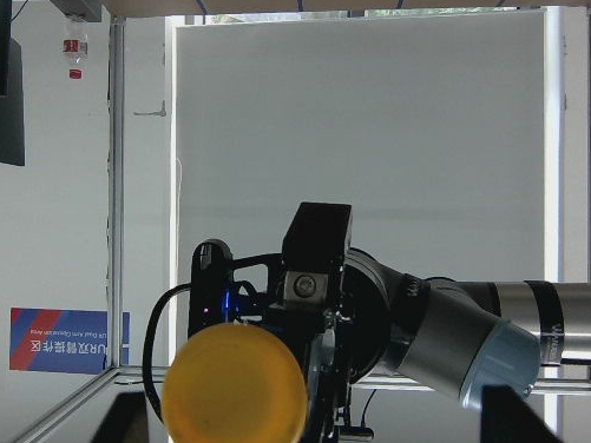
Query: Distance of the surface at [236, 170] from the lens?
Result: ~2.59 m.
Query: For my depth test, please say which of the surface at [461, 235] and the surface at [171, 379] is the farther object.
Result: The surface at [461, 235].
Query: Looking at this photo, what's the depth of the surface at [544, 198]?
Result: ~2.50 m.
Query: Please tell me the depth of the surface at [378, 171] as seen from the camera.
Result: ~2.55 m.
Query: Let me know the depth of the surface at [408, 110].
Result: ~2.52 m.
